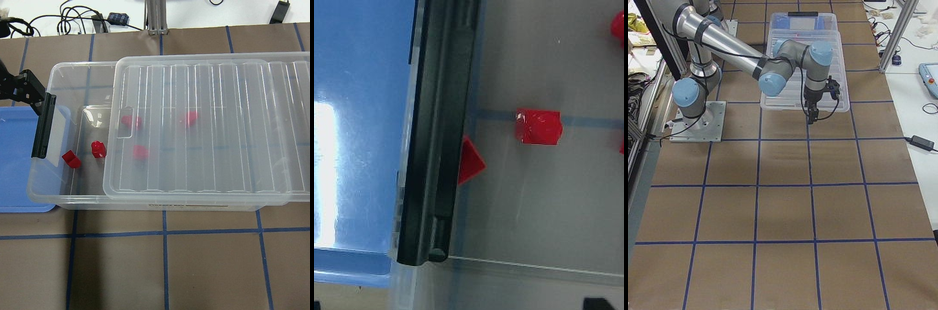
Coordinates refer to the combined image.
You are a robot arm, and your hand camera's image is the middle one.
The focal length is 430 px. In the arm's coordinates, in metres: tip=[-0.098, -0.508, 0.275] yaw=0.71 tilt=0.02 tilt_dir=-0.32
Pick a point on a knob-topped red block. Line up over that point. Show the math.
Knob-topped red block: pixel (538, 126)
Going straight down, the gripper lands at: (436, 226)
Gap right in the image ~ 0.097 m
Gap up in the image ~ 0.053 m
Image right, in the arm's axes = (cos(yaw), sin(yaw)) = (cos(0.71), sin(0.71)) = (0.758, 0.652)
Image up, in the arm's axes = (-sin(yaw), cos(yaw)) = (-0.652, 0.758)
Move = gap right * image right + gap up * image up = 0.097 * (0.758, 0.652) + 0.053 * (-0.652, 0.758) = (0.039, 0.103) m
Goal = tip + move = (-0.098, -0.508) + (0.039, 0.103) = (-0.059, -0.405) m
Distance to move = sqrt(0.039**2 + 0.103**2) = 0.110 m
Already lined up (within 0.02 m)? 0.110 >= 0.02, so no
